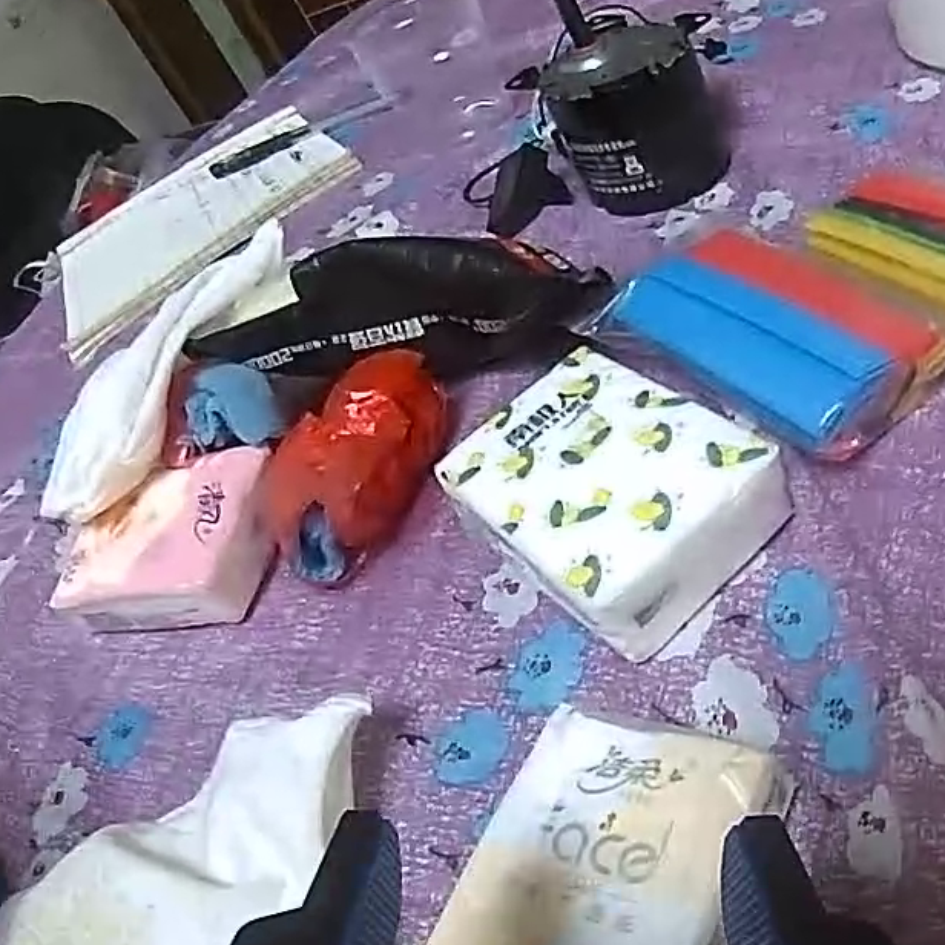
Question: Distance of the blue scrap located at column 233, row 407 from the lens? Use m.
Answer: That's 0.272 metres.

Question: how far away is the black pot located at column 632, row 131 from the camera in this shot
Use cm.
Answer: Somewhere near 29.2 centimetres.

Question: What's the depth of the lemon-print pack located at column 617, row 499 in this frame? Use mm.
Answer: The depth is 199 millimetres.

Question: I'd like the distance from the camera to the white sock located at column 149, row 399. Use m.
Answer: I'd estimate 0.267 metres.

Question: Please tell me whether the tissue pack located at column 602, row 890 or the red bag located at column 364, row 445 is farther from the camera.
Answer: I'd go with the red bag.

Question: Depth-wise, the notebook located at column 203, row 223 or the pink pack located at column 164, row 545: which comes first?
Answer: The pink pack, by the look of it.

